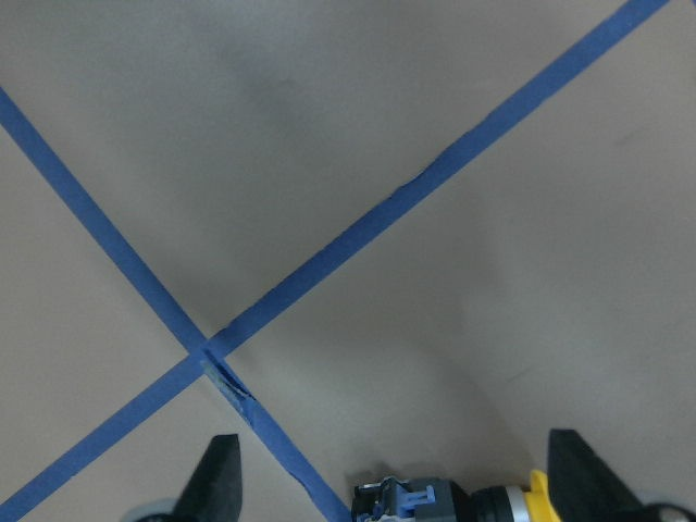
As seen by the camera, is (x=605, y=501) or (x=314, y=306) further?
(x=314, y=306)

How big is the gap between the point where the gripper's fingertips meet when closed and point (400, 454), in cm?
5.7

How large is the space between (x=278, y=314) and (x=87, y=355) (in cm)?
8.3

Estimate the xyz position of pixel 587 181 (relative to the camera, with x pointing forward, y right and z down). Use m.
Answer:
(0.199, 0.093, -0.032)

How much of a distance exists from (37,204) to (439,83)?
0.171 m

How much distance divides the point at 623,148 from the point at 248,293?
16.0 cm

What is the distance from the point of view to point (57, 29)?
0.660 feet

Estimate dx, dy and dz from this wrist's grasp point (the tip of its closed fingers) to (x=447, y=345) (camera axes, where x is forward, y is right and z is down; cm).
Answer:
(4.6, 2.7, -2.4)

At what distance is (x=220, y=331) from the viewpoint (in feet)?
0.688

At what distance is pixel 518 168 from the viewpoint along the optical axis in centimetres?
19.9

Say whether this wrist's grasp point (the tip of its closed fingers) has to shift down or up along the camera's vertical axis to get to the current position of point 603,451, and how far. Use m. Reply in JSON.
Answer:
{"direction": "down", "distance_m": 0.020}

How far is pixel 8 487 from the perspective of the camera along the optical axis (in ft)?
0.717

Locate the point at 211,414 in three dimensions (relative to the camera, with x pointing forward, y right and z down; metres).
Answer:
(0.213, -0.059, 0.064)

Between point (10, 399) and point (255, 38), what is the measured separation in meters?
0.184

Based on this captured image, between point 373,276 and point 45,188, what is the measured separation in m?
0.140

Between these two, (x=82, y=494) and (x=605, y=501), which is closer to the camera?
(x=605, y=501)

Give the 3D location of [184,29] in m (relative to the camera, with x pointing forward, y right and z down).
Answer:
(0.199, -0.066, -0.092)

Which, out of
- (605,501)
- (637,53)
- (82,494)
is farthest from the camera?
(82,494)

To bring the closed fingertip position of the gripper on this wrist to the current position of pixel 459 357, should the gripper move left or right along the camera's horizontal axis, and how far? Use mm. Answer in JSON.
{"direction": "right", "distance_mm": 32}

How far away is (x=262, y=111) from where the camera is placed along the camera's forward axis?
7.92 inches

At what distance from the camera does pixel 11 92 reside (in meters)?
0.204

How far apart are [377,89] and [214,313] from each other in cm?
11.2

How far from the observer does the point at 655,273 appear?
0.201m

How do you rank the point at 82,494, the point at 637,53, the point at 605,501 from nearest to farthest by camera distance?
the point at 605,501 < the point at 637,53 < the point at 82,494

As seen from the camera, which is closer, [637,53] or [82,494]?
[637,53]

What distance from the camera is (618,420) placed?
8.11 inches

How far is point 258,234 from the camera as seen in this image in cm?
20.6
